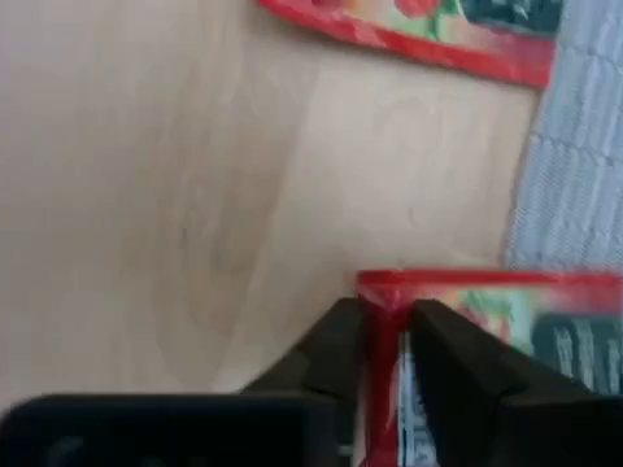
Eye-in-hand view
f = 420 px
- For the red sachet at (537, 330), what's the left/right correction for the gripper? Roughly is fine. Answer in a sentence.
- The left/right displacement of the red sachet at (537, 330) relative to the tool tip is 4 centimetres to the right.
